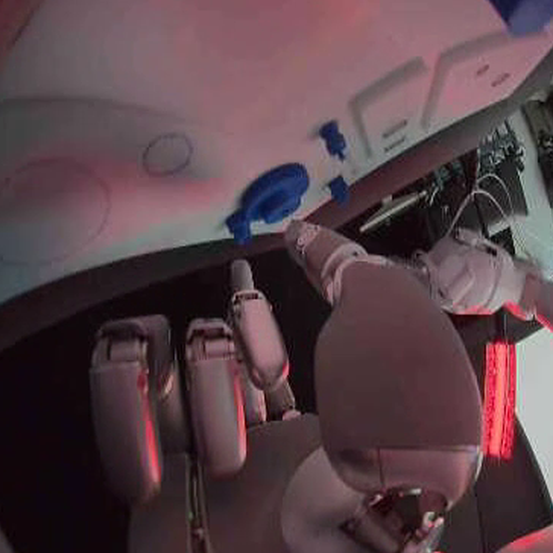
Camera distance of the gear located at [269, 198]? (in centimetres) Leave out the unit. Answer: 16.5
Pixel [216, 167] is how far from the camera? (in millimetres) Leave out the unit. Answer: 115
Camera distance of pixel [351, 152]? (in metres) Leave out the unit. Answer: 0.178
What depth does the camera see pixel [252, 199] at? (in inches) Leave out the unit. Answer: 6.1
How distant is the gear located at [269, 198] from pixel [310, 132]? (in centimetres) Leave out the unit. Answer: 5.5
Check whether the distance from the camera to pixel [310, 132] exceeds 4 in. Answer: Yep.
